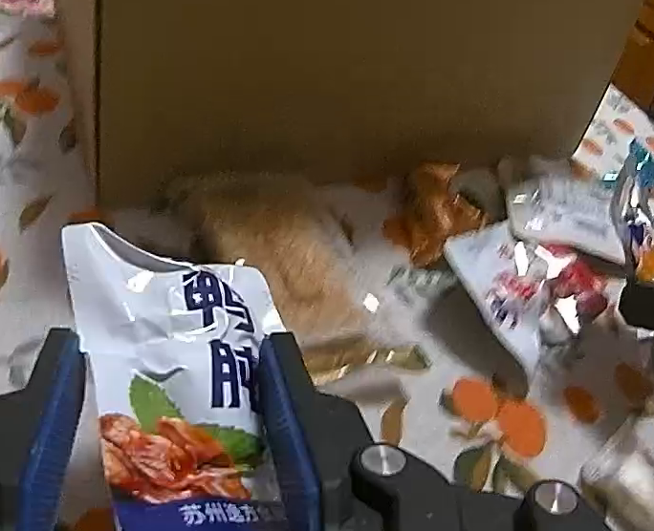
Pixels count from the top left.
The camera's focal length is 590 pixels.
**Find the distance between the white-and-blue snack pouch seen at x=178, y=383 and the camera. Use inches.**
Approximately 4.6 in.

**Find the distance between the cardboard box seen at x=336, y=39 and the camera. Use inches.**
Approximately 8.5 in.

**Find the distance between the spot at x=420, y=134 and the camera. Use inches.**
Approximately 11.1 in.

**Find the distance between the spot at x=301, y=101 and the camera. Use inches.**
Approximately 9.1 in.

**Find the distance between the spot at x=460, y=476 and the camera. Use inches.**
Approximately 7.6 in.

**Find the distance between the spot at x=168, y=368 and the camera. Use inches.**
Approximately 4.6 in.

